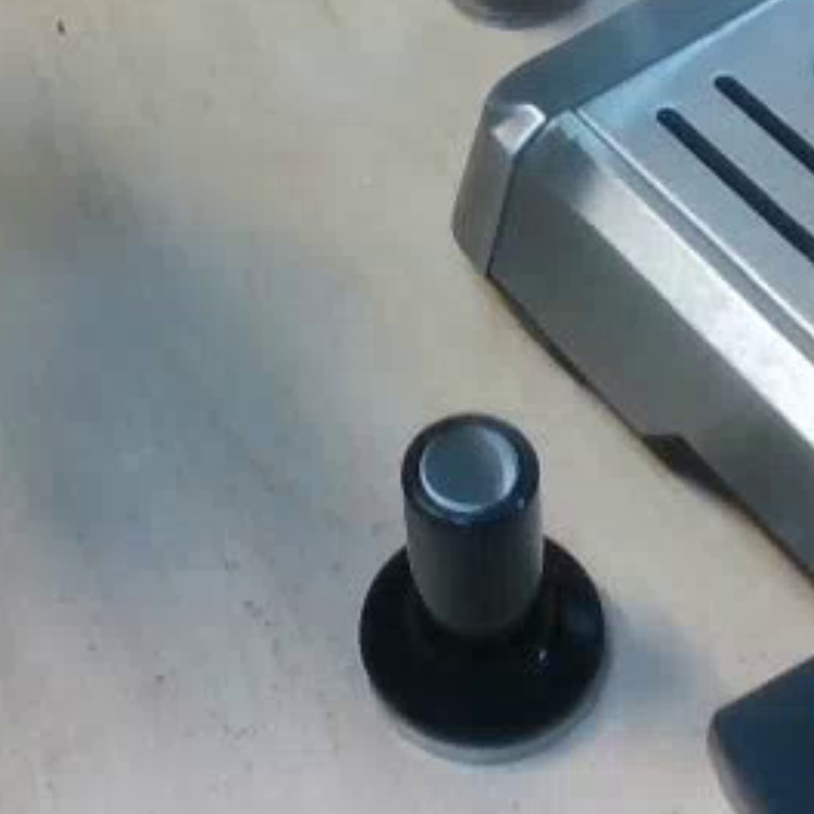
Q: The slotted steel drip tray near column 787, row 168 doesn't move. Which way, right or left, does the tamper near column 482, row 587 need to travel in the image to reach it?
A: right
Q: Estimate the width of the tamper near column 482, row 587: is it above 3cm? (yes/no)
A: yes
Q: vertically in the picture, does the tamper near column 482, row 587 go down or up to reach the slotted steel drip tray near column 787, row 168?
A: up
